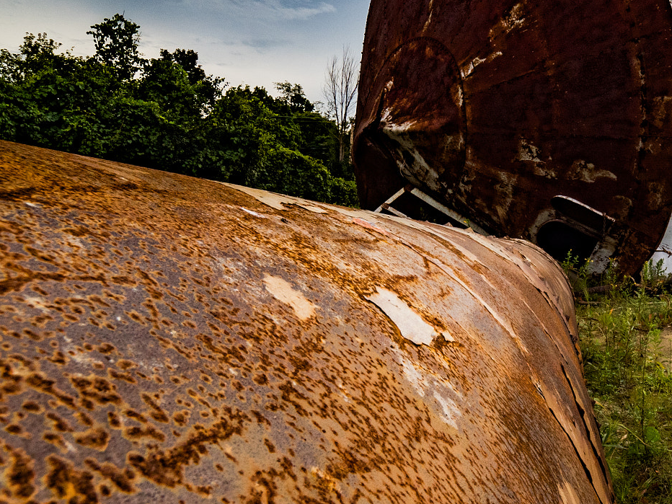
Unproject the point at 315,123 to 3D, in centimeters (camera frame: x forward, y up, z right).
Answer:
(1585, 334, -37)

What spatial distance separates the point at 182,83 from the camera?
10.0 m

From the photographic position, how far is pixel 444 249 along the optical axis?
116 centimetres

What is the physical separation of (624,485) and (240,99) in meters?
9.67

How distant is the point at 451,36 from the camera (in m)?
3.84

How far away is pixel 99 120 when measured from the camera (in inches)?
346

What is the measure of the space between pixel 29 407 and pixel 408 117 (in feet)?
12.7

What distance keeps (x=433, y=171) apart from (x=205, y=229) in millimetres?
3569

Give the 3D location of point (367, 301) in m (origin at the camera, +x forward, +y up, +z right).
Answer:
(0.69, -0.05, 0.04)

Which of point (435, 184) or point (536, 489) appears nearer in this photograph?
point (536, 489)

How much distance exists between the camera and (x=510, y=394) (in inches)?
32.2

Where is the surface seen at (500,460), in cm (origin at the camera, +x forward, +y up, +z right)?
(66, -24, 19)

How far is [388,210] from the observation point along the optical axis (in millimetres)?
4328

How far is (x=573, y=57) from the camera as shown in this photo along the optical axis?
332cm

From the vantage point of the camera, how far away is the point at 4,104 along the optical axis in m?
7.99

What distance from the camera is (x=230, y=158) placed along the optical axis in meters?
9.44

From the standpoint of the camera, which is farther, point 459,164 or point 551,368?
point 459,164

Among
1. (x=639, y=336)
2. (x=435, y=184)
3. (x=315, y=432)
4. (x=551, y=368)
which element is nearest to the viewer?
(x=315, y=432)

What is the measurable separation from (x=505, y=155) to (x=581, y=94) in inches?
24.0

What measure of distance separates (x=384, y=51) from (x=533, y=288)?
340 centimetres

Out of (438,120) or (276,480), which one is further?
(438,120)

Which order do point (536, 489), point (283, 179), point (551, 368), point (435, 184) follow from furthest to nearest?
point (283, 179) → point (435, 184) → point (551, 368) → point (536, 489)

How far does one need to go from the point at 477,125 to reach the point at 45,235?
349 cm
